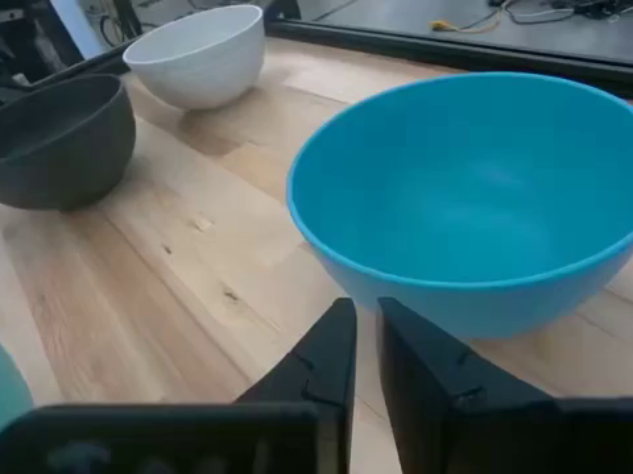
Question: Give the two-axis move, ignoring depth, that centers the gripper on the black bowl near (38,156).
Answer: The move is 21.3 cm left and 0.5 cm up.

Question: How far does the arm still need to advance before the fingertips are even with the black bowl near (38,156)?
Answer: Estimated 20.6 cm.

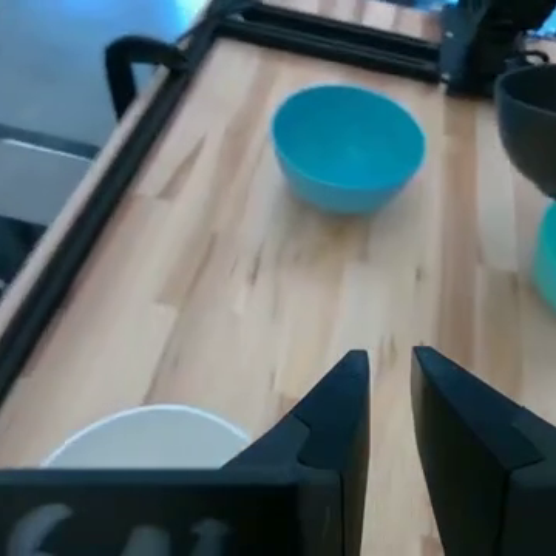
Question: Give the two-axis move, ignoring depth, that centers the gripper on the white bowl near (153,437).
Answer: The move is 13.1 cm left and 14.6 cm down.

Question: How far does the arm still need to advance before the fingertips are even with the white bowl near (153,437)?
Answer: Estimated 16.8 cm.

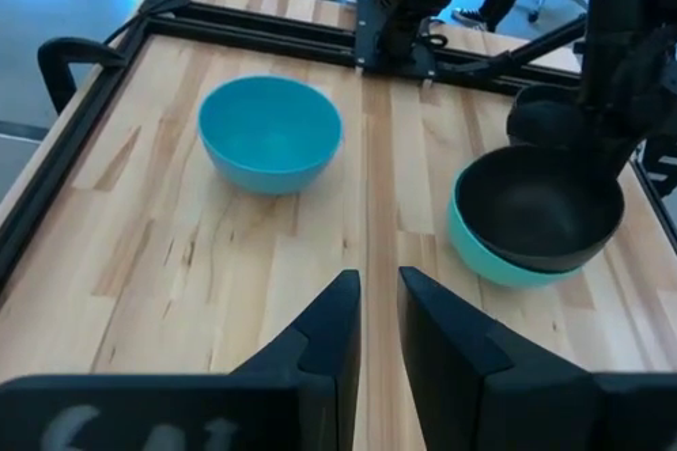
Question: How far does the arm still need to advance before the fingertips are even with the blue bowl near (269,120)?
Answer: Estimated 43.2 cm.

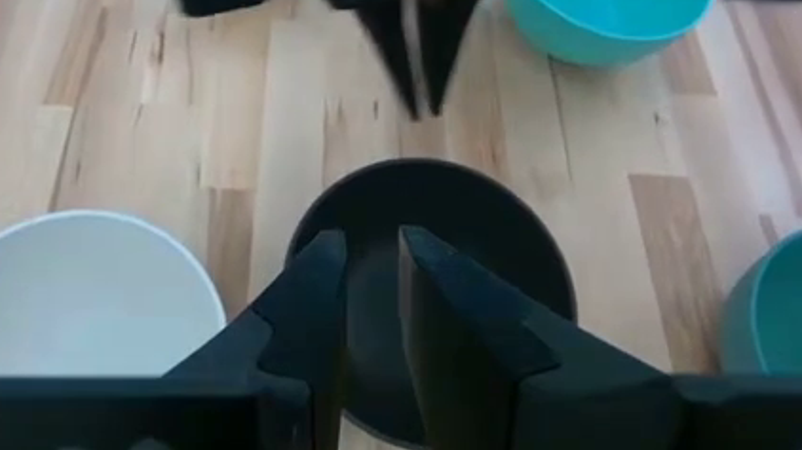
Question: How far does the arm still need to advance before the fingertips are even with the white bowl near (80,297)?
Answer: Estimated 20.1 cm.

